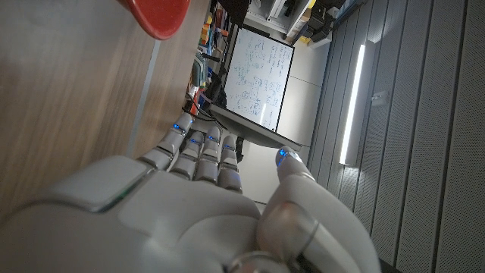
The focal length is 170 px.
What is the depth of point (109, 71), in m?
0.164
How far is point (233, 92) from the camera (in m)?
2.011
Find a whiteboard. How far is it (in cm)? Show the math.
Position in the image: (258, 72)
Edges: (228, 72), (285, 85)
Size in the image = sqrt((285 - 228)**2 + (85 - 72)**2) = 58 px
Physical size ~ 73.4 cm
Depth = focal length * physical size / size in the image = 170 * 73.4 / 58 = 215.1 cm
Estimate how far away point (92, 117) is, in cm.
15.7
